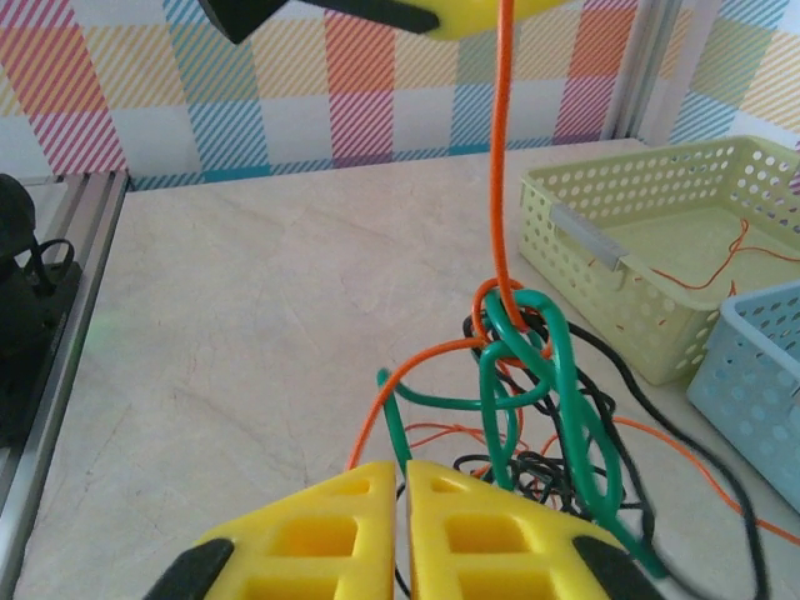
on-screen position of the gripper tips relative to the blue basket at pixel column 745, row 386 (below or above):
below
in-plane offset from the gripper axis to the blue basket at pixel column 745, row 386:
right 21 cm, then down 10 cm
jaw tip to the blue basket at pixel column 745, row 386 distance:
28 cm
